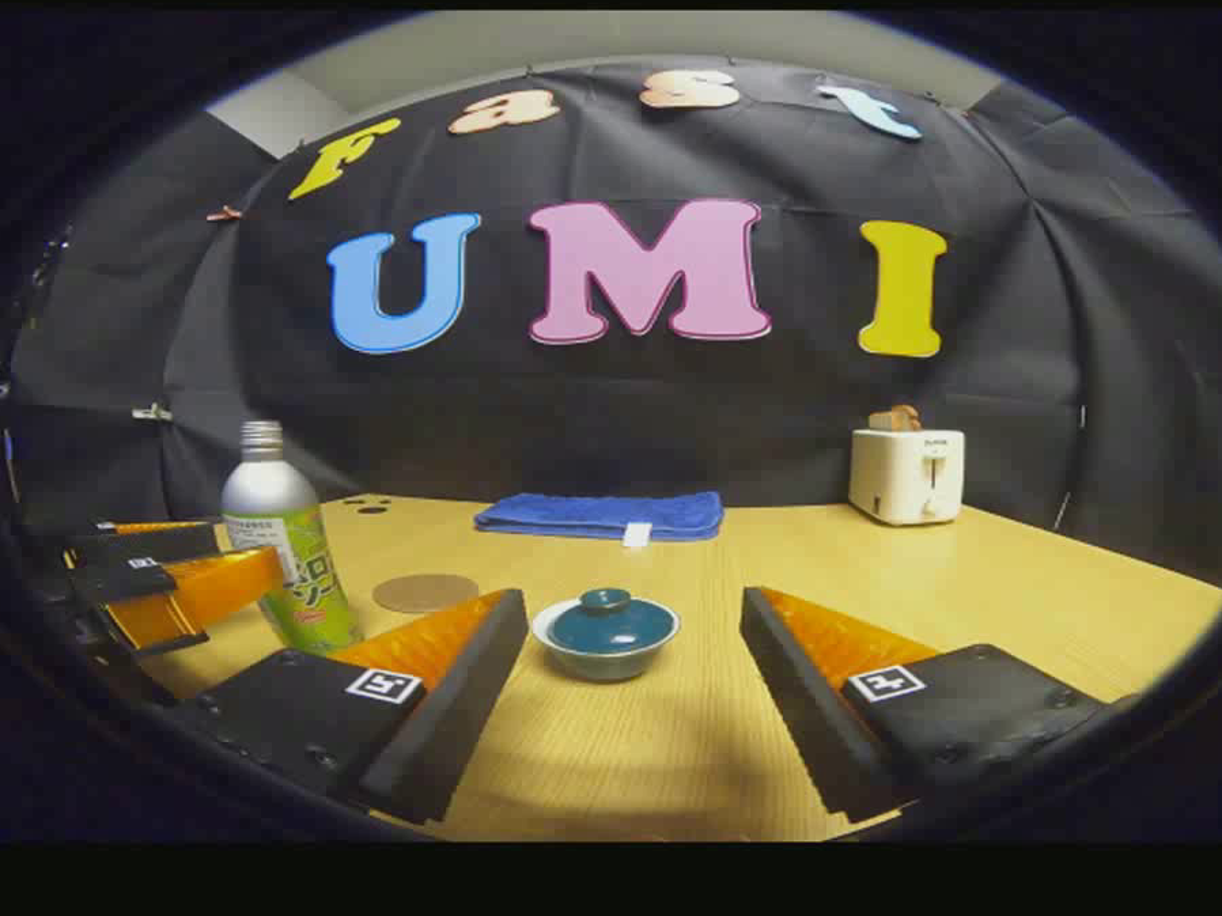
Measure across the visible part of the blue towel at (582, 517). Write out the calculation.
Actual span ≈ 34.2 cm
Edges: (476, 519), (722, 515)
Span in the image = √((722 - 476)² + (519 - 515)²) = 246 px
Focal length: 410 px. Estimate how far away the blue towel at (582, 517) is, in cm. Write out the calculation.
Depth = focal length · actual span / span in the image = 410 · 34.2 / 246 = 57.0 cm
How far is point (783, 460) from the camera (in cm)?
62.9
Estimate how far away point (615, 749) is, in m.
0.14
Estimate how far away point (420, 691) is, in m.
0.07
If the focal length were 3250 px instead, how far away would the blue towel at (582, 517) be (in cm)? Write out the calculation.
Depth = focal length · actual span / span in the image = 3250 · 34.2 / 246 = 451.8 cm
